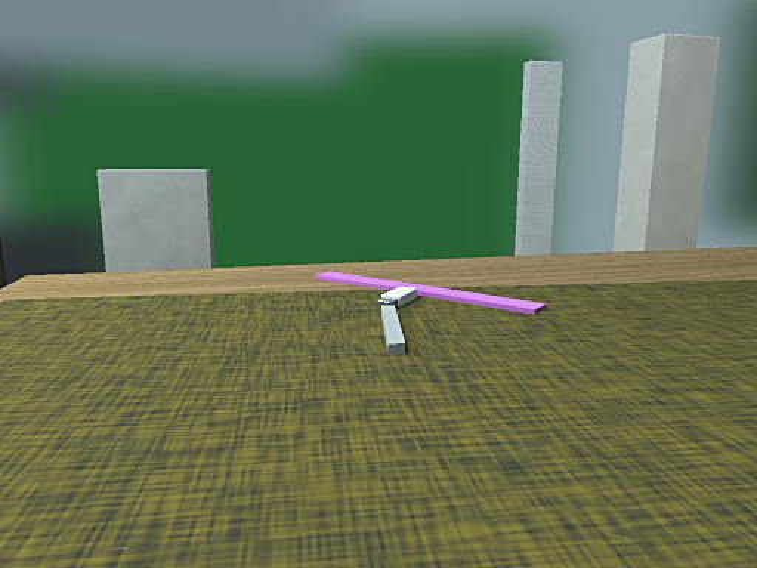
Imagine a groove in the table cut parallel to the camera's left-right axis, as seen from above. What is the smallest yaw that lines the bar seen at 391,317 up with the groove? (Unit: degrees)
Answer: roughly 88°
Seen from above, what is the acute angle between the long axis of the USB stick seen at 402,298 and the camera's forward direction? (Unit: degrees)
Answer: roughly 25°
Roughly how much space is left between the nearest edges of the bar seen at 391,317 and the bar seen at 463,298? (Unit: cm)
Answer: roughly 6 cm
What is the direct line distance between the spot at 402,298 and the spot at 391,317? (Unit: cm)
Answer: roughly 5 cm
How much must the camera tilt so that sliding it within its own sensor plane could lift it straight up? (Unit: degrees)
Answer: roughly 12°
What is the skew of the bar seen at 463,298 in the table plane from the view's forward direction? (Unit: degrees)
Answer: roughly 53°
